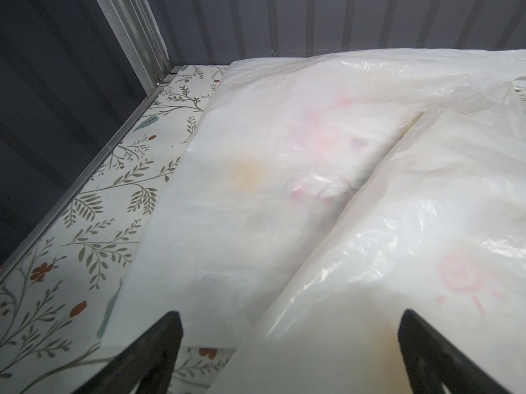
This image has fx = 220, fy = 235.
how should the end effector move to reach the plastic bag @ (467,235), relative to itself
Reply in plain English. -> Estimate: 10.7 centimetres right, 0.9 centimetres up and 4.6 centimetres forward.
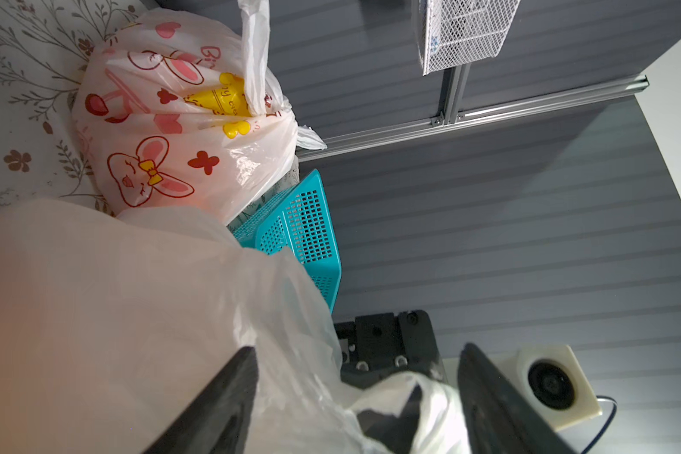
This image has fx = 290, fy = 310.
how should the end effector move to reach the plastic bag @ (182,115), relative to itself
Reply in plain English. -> Estimate: 16.6 centimetres left, 2.6 centimetres up and 21.8 centimetres forward.
